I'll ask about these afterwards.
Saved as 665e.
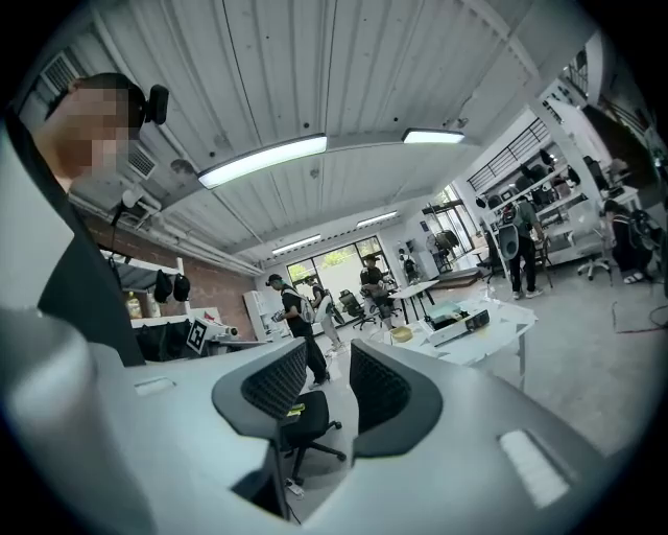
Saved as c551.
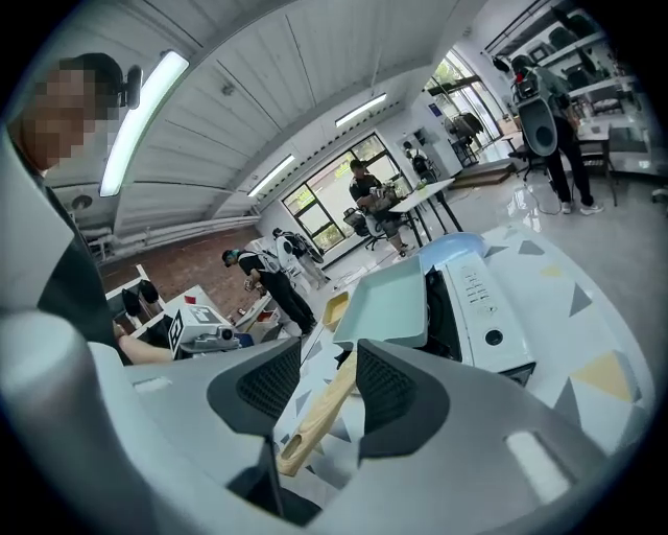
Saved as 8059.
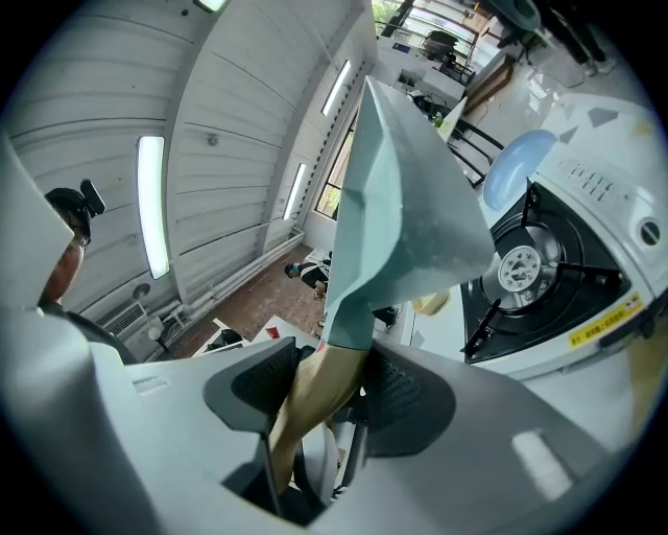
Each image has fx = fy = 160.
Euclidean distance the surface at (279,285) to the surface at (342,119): 4.2 metres
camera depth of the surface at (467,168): 1.6 metres
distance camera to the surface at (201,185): 1.4 metres
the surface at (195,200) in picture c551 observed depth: 2.1 metres
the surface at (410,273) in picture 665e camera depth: 4.0 metres
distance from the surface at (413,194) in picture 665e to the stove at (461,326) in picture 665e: 4.0 metres
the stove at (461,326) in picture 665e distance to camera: 0.6 metres
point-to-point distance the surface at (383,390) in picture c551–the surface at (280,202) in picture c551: 4.8 metres
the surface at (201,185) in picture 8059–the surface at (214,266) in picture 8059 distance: 1.4 metres
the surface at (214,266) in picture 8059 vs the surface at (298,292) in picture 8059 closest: The surface at (214,266) in picture 8059
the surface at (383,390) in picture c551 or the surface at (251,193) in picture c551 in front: The surface at (383,390) in picture c551
